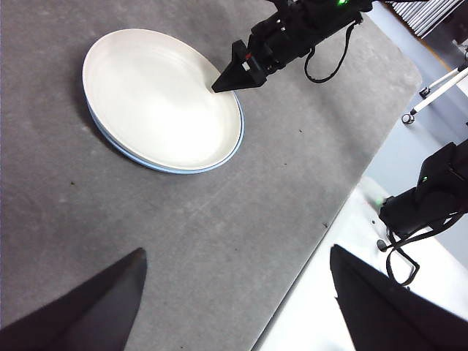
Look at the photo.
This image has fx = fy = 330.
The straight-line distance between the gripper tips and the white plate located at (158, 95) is 362 millimeters.
